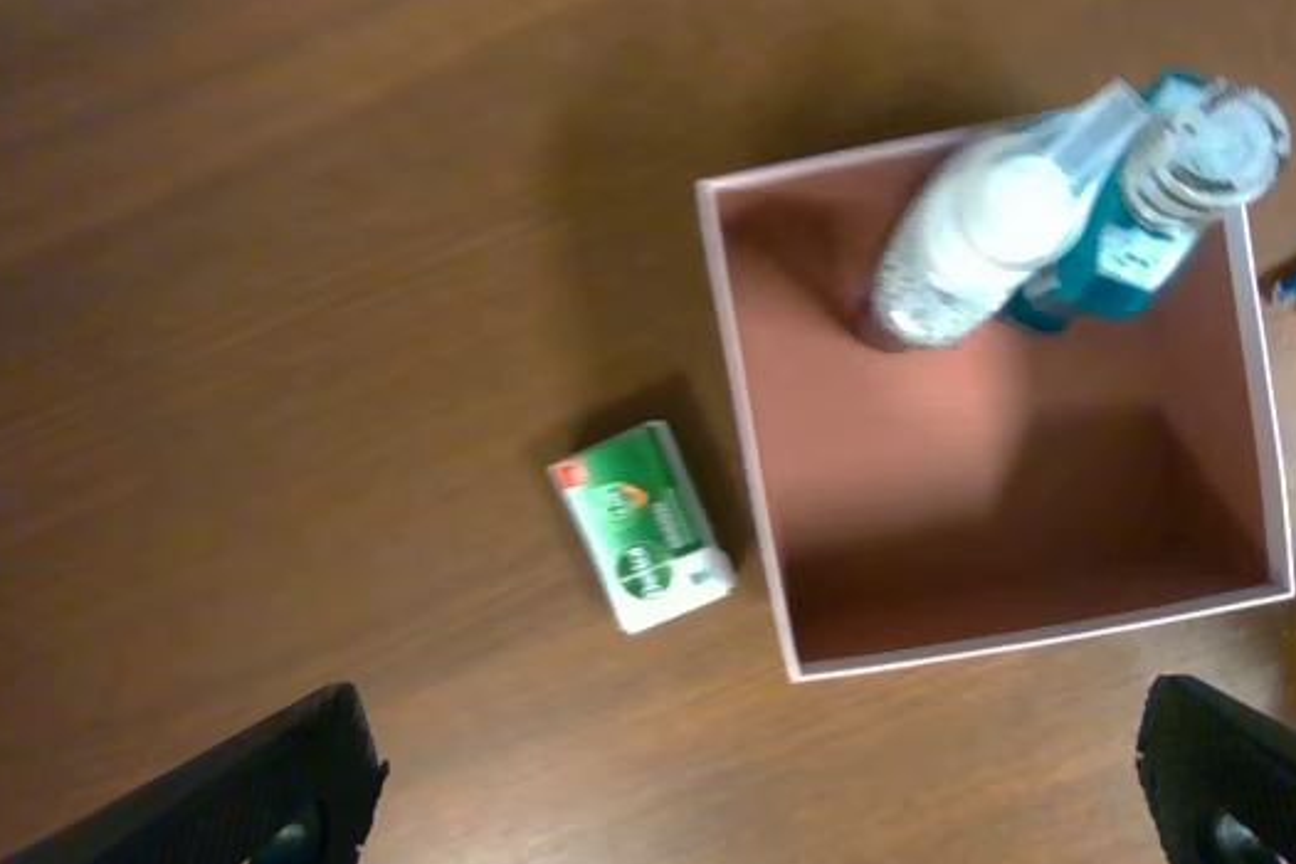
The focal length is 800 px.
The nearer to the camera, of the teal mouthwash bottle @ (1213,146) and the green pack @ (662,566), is the teal mouthwash bottle.
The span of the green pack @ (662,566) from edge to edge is 55 millimeters.
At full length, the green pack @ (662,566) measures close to 88 millimeters.
